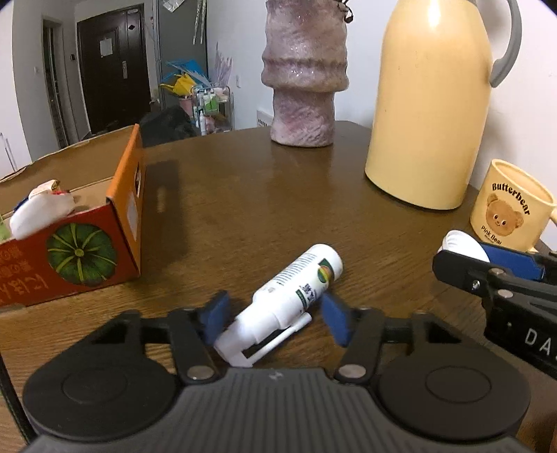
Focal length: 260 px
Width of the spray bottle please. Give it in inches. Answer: 1.4 inches.
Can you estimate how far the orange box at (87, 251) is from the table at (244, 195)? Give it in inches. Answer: 6.8 inches.
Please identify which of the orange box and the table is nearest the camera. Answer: The orange box.
